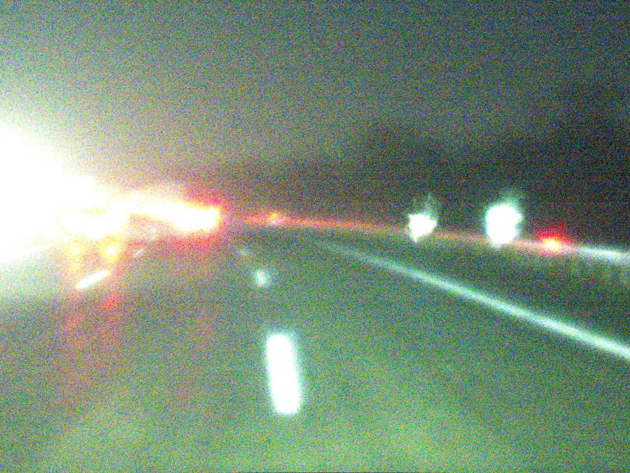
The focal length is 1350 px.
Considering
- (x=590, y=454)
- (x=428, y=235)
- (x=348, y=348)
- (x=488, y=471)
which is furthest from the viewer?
(x=428, y=235)

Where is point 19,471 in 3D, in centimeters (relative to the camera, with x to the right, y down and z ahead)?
(-175, 138, 802)

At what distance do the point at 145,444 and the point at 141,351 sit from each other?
5411 mm

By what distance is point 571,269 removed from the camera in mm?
32449

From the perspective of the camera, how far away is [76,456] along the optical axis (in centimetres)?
864

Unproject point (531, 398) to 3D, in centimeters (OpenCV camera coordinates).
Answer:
(180, 134, 1121)

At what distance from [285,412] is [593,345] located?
262 inches

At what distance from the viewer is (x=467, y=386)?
38.2 ft

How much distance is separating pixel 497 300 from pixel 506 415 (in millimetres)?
13389

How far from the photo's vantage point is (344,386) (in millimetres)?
11923

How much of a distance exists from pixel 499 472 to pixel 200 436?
7.15ft

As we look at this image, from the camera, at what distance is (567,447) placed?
8.91 meters

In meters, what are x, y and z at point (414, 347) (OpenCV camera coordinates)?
(1.13, 1.25, 15.37)

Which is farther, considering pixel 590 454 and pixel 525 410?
pixel 525 410

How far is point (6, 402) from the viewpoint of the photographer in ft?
35.7

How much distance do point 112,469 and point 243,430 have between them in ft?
4.44

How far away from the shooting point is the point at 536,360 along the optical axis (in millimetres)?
14251

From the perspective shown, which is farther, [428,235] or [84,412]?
[428,235]

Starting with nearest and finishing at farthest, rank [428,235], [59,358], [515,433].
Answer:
[515,433] < [59,358] < [428,235]

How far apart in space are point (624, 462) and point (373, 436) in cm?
182

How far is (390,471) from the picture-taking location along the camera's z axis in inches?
321

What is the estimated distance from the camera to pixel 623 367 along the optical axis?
13.2 meters
